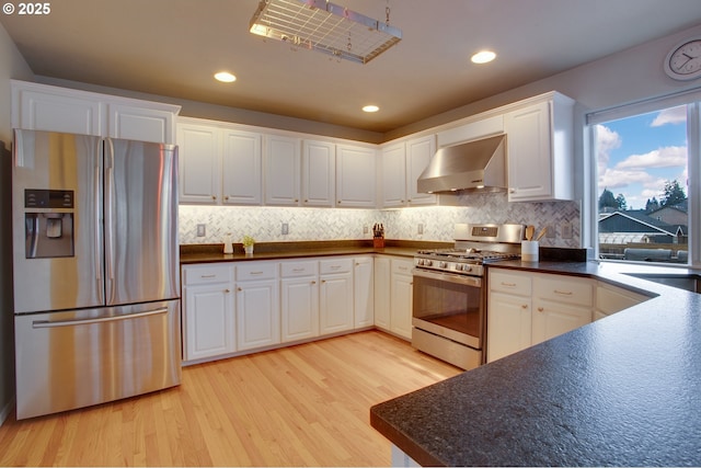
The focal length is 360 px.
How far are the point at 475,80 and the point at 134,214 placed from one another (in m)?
3.00

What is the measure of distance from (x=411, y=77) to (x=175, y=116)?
201cm

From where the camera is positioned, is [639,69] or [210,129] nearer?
[639,69]

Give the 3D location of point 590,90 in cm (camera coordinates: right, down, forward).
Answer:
(195, -116, 291)

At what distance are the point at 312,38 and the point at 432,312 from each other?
8.04 feet

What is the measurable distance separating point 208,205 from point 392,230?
2.37 metres

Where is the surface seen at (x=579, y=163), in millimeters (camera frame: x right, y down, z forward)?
(1930, -590, 3016)

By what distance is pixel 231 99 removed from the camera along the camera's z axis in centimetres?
366

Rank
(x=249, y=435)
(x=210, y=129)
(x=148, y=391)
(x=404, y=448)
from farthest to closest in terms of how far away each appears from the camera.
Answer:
1. (x=210, y=129)
2. (x=148, y=391)
3. (x=249, y=435)
4. (x=404, y=448)

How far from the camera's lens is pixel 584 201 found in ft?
9.82

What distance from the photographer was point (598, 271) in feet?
7.93

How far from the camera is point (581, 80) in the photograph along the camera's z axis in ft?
9.70

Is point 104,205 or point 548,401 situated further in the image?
point 104,205

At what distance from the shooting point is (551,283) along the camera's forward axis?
100 inches

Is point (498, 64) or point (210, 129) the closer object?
point (498, 64)

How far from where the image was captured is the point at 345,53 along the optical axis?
2.03 m

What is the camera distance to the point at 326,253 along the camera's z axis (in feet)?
12.5

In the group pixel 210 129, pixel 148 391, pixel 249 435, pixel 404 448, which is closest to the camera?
pixel 404 448

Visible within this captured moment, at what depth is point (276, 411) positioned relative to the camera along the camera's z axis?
2.40m

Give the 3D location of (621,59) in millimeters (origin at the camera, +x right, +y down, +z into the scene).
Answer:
(2058, -1322, 2723)

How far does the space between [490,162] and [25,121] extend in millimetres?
3520

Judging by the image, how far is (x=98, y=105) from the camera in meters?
2.68

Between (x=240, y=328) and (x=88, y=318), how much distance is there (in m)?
1.22
